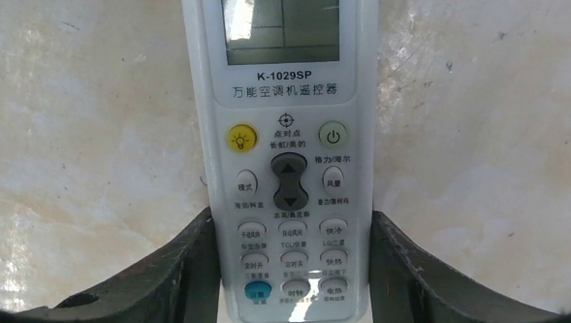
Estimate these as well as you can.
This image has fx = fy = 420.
The remote control seen at (x=282, y=119) lies at roughly 4.5 inches from the camera.
The spot at (x=126, y=109) lies at roughly 5.4 inches from the camera.
The spot at (x=481, y=201) lies at roughly 5.9 inches from the camera.
